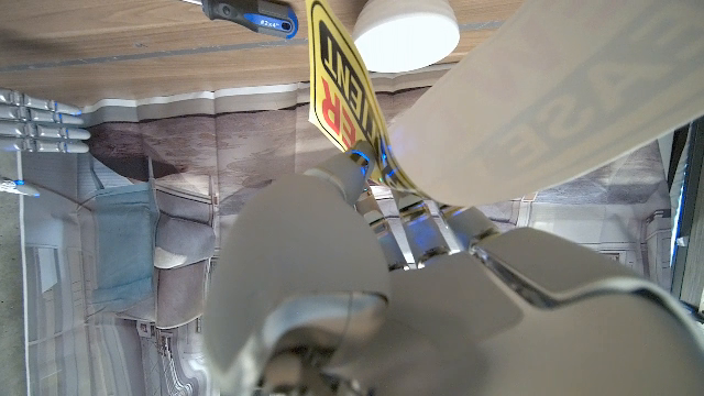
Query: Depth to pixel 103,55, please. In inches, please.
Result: 16.9in.
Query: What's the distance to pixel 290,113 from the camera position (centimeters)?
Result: 60.1cm.
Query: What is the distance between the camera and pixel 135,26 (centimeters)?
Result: 35.5cm.
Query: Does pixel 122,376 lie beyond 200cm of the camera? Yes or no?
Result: No.
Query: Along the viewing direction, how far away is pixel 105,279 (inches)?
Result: 29.5in.
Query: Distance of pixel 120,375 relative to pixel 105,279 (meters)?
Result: 0.294m.
